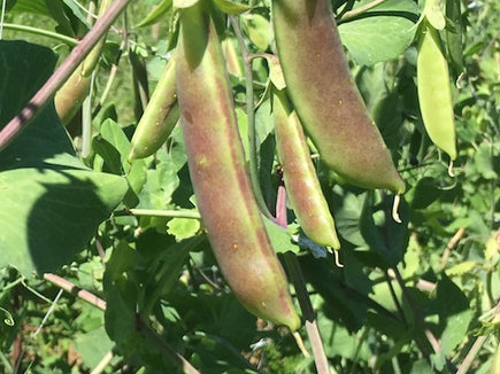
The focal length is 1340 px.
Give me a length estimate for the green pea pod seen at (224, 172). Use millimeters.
71 mm
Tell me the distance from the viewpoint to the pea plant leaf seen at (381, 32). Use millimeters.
419 mm
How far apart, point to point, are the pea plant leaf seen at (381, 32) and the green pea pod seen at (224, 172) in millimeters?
132 mm
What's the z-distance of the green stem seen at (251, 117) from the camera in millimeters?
355 mm
